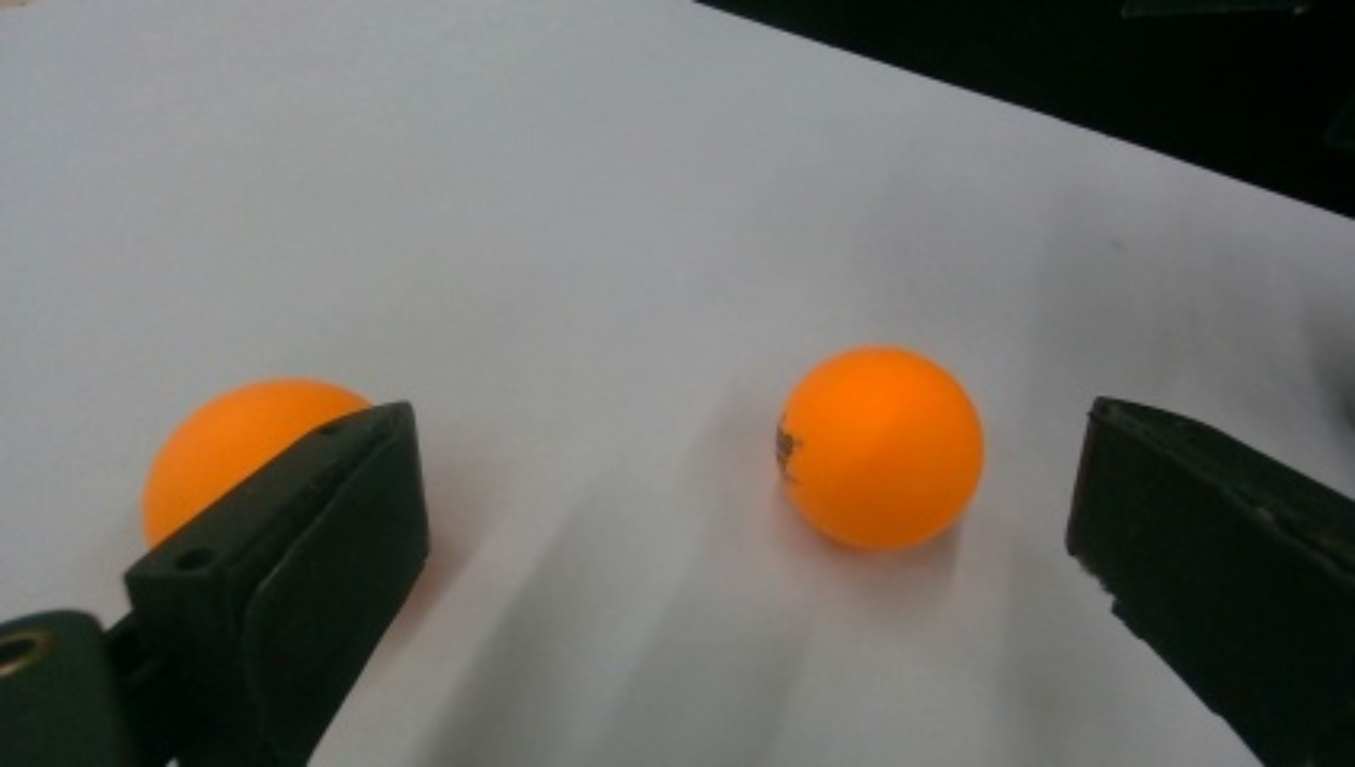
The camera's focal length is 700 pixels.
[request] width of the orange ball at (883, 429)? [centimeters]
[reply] 3.7 centimeters
